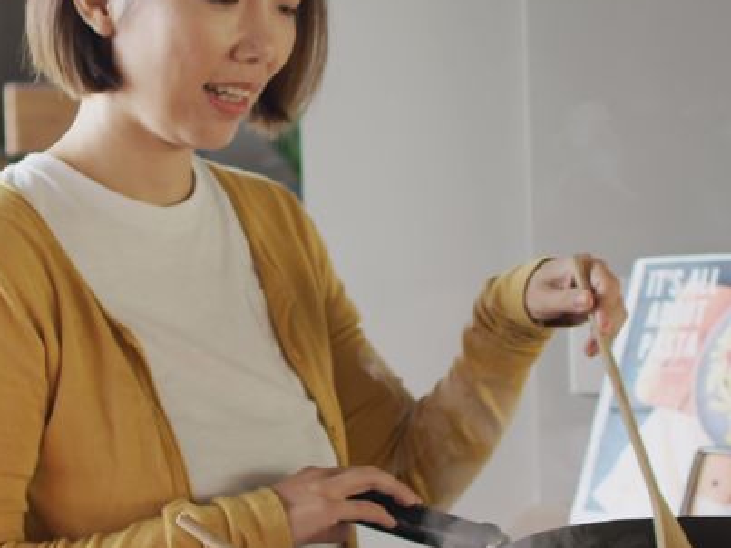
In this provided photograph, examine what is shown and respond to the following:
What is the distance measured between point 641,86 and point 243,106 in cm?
87

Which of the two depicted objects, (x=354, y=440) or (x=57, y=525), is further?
(x=354, y=440)

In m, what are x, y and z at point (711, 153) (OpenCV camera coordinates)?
(0.40, -0.14, 2.28)

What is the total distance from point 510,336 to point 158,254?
35 centimetres

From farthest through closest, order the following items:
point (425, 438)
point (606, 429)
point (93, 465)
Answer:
point (606, 429), point (425, 438), point (93, 465)

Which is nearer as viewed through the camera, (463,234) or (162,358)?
(162,358)

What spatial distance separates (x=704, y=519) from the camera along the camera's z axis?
1.51 meters

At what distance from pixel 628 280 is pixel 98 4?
934 millimetres

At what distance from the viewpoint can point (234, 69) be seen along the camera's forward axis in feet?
4.95

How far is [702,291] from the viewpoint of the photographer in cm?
218

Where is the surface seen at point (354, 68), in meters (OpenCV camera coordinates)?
(-0.02, -0.29, 2.66)

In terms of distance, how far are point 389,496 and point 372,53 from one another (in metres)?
1.30

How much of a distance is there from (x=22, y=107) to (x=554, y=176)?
5.12 feet

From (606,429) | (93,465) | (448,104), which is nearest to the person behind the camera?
(93,465)

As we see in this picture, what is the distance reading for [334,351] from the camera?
69.2 inches

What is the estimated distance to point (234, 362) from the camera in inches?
61.4

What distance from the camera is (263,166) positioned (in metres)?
3.68

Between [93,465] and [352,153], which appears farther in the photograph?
[352,153]

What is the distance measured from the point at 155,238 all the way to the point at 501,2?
95 centimetres

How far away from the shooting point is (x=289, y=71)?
1.70 meters

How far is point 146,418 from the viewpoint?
4.78 feet

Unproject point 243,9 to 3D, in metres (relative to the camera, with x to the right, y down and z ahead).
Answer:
(-0.10, -0.21, 1.51)

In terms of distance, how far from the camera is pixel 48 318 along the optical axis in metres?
1.41
